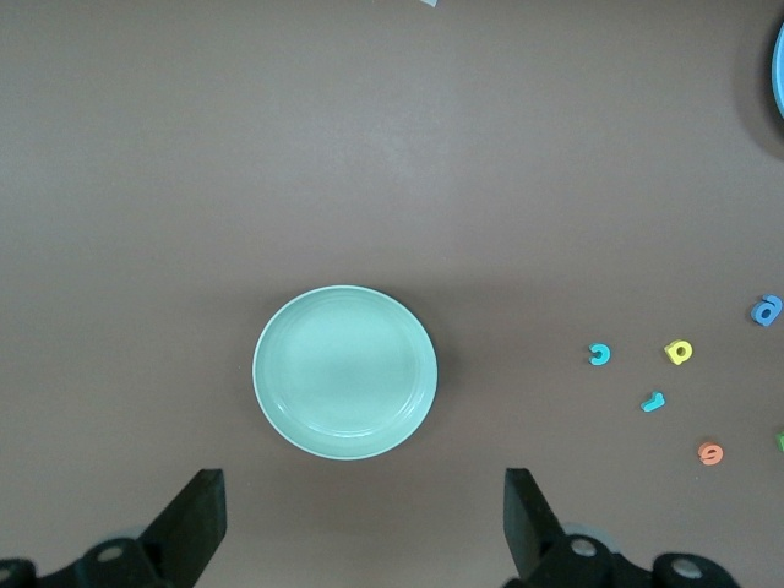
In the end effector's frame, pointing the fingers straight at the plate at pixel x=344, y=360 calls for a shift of 4.7 centimeters left and 3.8 centimeters down.
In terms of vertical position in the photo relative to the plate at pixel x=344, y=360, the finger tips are further down.
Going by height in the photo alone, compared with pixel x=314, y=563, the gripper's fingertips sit higher.
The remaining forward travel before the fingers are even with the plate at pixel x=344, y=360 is 36.3 centimeters.
